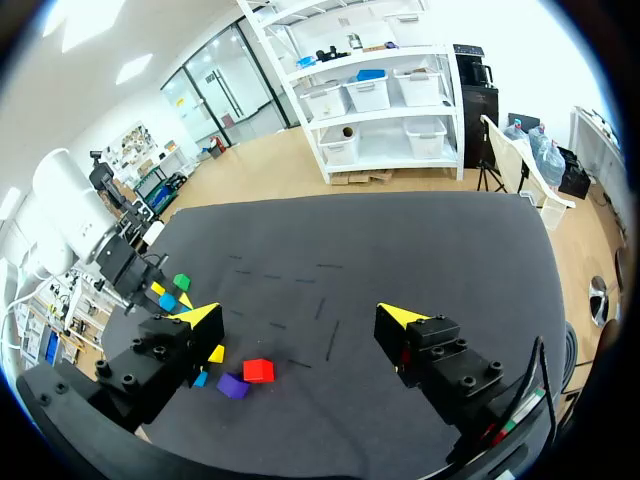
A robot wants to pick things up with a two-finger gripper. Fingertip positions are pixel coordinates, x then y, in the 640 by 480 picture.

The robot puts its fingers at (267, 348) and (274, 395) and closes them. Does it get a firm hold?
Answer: Yes

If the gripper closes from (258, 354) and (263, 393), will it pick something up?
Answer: Yes

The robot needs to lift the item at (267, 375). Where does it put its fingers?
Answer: [[243, 358], [286, 386]]

